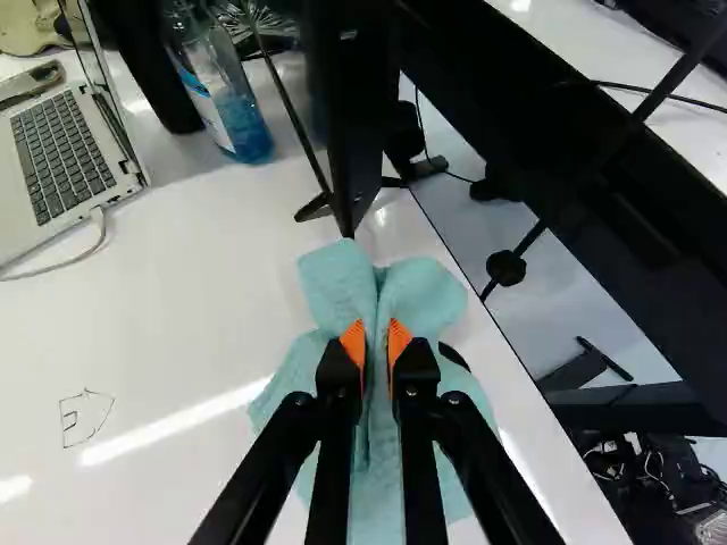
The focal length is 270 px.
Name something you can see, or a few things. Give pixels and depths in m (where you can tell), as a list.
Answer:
- table (216, 323): 0.287 m
- green towel (426, 298)

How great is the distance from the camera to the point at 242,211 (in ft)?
1.14

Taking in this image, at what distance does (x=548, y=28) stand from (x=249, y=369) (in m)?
0.42

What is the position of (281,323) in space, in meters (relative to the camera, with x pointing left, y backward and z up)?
(0.098, -0.287, -0.043)

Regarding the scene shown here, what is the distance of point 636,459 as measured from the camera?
2.356ft

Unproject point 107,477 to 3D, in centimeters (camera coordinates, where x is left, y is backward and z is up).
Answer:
(23.4, -22.8, -17.2)

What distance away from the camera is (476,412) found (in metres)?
0.12

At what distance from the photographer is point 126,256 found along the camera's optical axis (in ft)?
1.05

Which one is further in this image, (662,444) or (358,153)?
(662,444)

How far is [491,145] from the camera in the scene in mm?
376

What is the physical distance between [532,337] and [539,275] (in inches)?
11.55

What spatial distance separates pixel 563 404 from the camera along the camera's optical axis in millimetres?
633

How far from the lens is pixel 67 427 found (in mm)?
242

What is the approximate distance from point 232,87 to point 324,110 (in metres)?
0.22

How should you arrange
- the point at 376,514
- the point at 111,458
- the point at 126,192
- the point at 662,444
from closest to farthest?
the point at 376,514
the point at 111,458
the point at 126,192
the point at 662,444

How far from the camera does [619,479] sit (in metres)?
0.71

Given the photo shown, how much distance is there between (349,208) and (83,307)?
12.49 inches

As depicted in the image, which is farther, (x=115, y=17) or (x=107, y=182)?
(x=107, y=182)
